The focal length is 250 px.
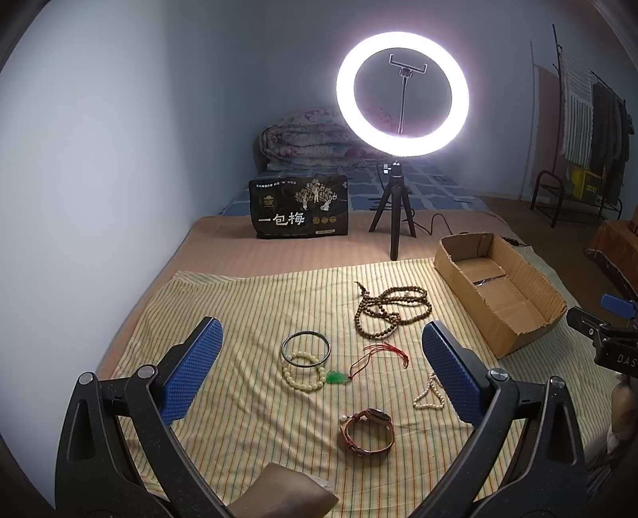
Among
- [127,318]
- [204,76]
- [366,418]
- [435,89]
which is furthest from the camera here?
[435,89]

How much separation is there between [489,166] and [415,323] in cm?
196.7

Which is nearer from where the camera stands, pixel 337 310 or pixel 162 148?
pixel 337 310

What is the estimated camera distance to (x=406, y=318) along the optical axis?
0.372 m

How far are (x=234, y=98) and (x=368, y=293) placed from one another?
3.252 feet

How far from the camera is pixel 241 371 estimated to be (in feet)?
1.001

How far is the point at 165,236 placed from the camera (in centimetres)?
54.3

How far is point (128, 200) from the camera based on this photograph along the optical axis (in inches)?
15.64

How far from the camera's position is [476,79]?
1.237 meters

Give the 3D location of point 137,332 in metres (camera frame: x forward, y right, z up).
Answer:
(0.346, -0.336, -0.150)

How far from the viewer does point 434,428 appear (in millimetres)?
216

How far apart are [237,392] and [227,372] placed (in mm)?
36

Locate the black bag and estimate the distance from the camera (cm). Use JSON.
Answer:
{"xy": [299, 207], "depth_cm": 58.2}

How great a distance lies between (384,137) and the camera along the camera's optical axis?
438 mm

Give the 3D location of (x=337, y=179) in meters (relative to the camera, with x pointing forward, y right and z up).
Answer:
(0.552, 0.042, 0.169)

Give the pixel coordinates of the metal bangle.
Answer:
(306, 348)

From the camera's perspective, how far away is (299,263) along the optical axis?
0.521 metres

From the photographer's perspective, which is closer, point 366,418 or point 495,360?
point 366,418

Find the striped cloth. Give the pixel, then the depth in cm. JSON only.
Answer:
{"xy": [247, 398], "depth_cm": 27.3}

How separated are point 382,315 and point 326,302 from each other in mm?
100
